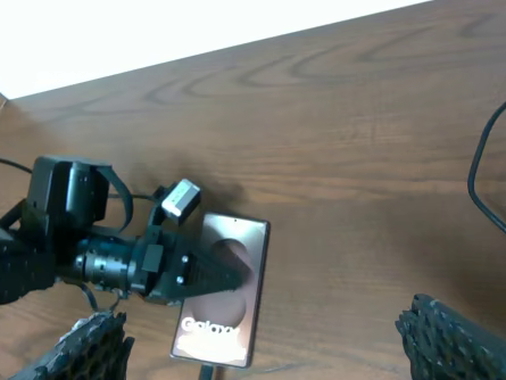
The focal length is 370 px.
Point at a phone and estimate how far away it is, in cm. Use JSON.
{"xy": [217, 316], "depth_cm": 38.5}
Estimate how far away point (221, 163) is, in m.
0.533
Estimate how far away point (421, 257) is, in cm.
35.7
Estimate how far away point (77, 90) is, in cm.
83.1
